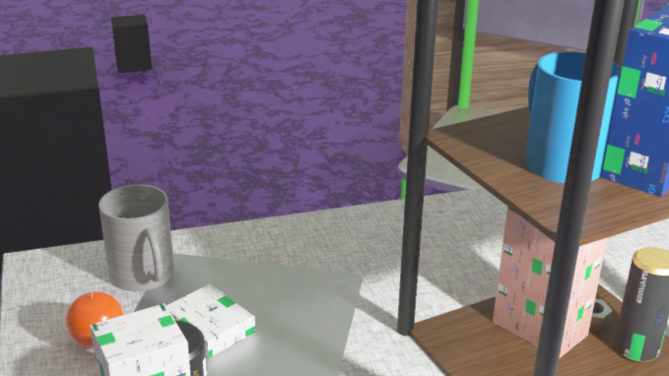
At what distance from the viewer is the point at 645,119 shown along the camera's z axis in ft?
2.825

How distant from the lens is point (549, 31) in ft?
7.286

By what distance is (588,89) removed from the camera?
726mm

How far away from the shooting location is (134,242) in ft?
3.805

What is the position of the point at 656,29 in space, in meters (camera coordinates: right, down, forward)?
(0.294, -0.145, 0.838)

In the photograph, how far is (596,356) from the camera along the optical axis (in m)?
1.091

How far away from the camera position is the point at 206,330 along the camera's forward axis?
42.97 inches

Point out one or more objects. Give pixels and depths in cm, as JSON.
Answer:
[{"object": "box", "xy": [214, 318], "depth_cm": 111.1}, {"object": "can", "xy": [646, 303], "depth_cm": 103.9}, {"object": "mug", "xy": [137, 238], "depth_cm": 115.8}]

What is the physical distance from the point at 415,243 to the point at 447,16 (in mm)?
1857

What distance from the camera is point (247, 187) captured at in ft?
9.663

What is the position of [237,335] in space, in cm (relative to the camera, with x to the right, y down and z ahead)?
(-11.9, 18.1, 110.8)

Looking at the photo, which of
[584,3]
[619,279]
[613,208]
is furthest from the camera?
[584,3]

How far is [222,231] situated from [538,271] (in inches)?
19.08

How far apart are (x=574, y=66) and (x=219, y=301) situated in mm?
519

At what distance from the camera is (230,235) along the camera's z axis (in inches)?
51.94

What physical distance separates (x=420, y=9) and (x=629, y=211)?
11.20 inches

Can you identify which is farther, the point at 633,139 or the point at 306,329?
the point at 306,329
